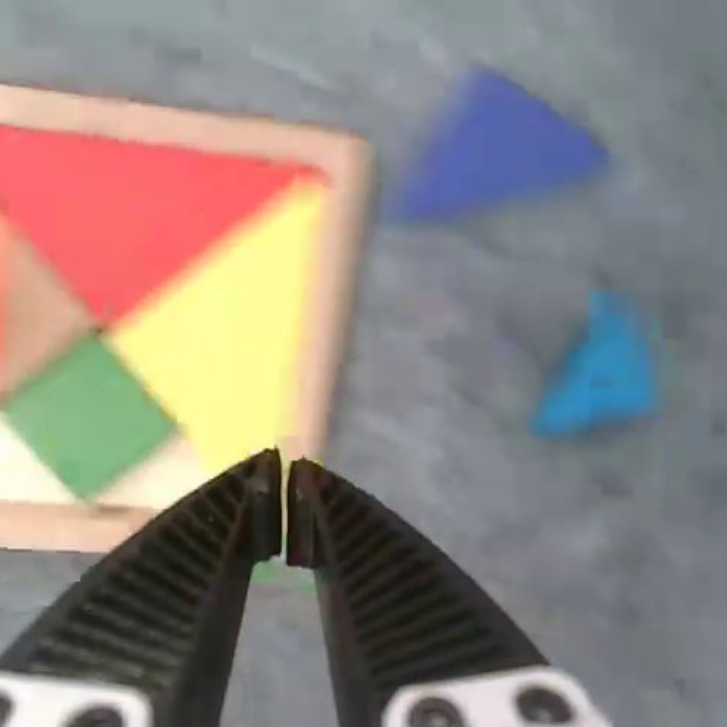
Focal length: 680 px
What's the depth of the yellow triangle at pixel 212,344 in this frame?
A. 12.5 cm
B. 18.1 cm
B. 18.1 cm
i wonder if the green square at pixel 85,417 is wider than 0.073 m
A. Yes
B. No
B. No
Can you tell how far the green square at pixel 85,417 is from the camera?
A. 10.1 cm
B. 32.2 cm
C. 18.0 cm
C. 18.0 cm
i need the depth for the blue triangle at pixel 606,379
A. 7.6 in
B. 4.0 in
A. 7.6 in
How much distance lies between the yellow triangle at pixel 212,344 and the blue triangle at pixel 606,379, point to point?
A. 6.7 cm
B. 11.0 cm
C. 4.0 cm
B. 11.0 cm
